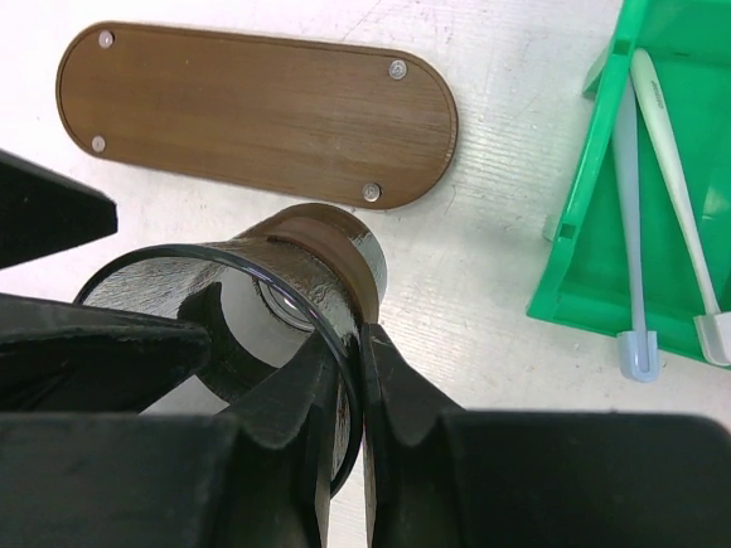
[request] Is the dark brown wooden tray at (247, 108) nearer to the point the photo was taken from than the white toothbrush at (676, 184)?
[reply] Nope.
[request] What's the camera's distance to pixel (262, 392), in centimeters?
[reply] It's 8.9 cm away.
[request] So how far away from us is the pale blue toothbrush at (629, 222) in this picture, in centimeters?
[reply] Roughly 27.6 cm from the viewpoint.
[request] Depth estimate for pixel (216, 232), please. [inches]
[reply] Looks like 15.1 in.
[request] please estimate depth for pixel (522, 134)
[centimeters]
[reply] Depth: 31.9 cm.
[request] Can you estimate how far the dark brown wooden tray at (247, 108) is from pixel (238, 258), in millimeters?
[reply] About 252 mm, straight-line.
